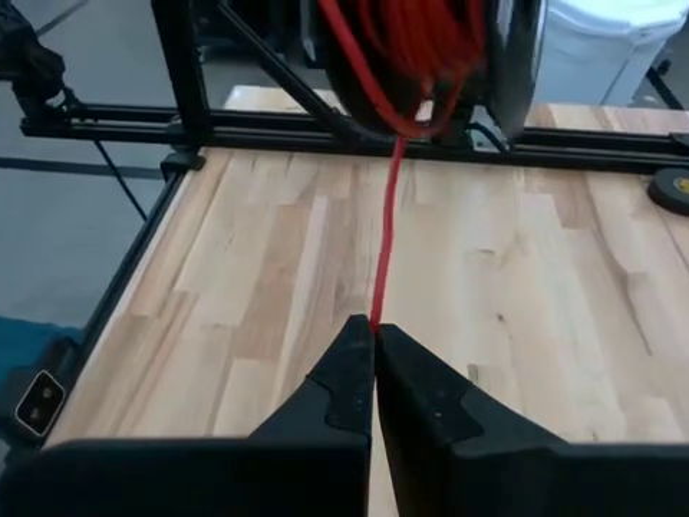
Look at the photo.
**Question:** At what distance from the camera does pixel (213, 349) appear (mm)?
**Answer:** 448 millimeters

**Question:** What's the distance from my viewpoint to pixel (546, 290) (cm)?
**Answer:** 50.5 centimeters

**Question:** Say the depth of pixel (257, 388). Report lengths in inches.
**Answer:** 16.6 inches

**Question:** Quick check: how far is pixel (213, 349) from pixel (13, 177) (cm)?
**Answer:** 185.9 centimeters

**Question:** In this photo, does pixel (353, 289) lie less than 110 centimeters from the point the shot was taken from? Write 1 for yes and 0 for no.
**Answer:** 1

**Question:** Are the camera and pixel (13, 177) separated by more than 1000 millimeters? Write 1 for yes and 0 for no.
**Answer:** 1

